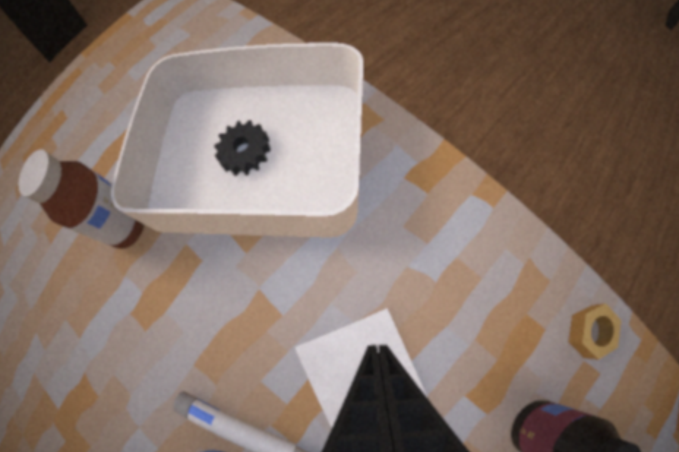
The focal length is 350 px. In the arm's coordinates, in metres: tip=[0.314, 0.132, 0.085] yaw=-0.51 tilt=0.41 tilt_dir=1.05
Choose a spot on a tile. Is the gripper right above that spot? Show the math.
Tile: at (343, 357)
Going straight down, the gripper lands at: (369, 348)
Error right in the picture ≈ -0.018 m
Error up in the picture ≈ -0.007 m
Picture right, in the arm's axes = (cos(yaw), sin(yaw)) = (cos(-0.51), sin(-0.51)) = (0.873, -0.488)
Picture up, in the arm's axes = (-sin(yaw), cos(yaw)) = (0.488, 0.873)
Move = error right × picture right + error up × picture up = -0.018 × (0.873, -0.488) + (-0.007) × (0.488, 0.873) = (-0.019, 0.003) m
Target = tip + move = (0.314, 0.132) + (-0.019, 0.003) = (0.295, 0.135) m
Length of the move = √((-0.019)² + 0.003²) = 0.019 m
Lined up (within 0.02 m)? 0.019 < 0.02, so yes
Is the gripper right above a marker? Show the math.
Marker: at (242, 432)
Going straight down, the gripper lands at: (369, 348)
Error right in the picture ≈ -0.087 m
Error up in the picture ≈ -0.059 m
Picture right, in the arm's axes = (cos(yaw), sin(yaw)) = (cos(-0.51), sin(-0.51)) = (0.873, -0.488)
Picture up, in the arm's axes = (-sin(yaw), cos(yaw)) = (0.488, 0.873)
Move = error right × picture right + error up × picture up = -0.087 × (0.873, -0.488) + (-0.059) × (0.488, 0.873) = (-0.105, -0.009) m
Target = tip + move = (0.314, 0.132) + (-0.105, -0.009) = (0.209, 0.123) m
Length of the move = √((-0.105)² + (-0.009)²) = 0.105 m
Lined up (within 0.02 m)? 0.105 ≥ 0.02, so no
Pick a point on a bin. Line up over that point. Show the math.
Bin: at (264, 92)
Going straight down, the gripper lands at: (369, 348)
Error right in the picture ≈ -0.087 m
Error up in the picture ≈ 0.207 m
Picture right, in the arm's axes = (cos(yaw), sin(yaw)) = (cos(-0.51), sin(-0.51)) = (0.873, -0.488)
Picture up, in the arm's axes = (-sin(yaw), cos(yaw)) = (0.488, 0.873)
Move = error right × picture right + error up × picture up = -0.087 × (0.873, -0.488) + 0.207 × (0.488, 0.873) = (0.025, 0.223) m
Target = tip + move = (0.314, 0.132) + (0.025, 0.223) = (0.339, 0.355) m
Length of the move = √(0.025² + 0.223²) = 0.224 m
Already lined up (within 0.02 m)? 0.224 ≥ 0.02, so no
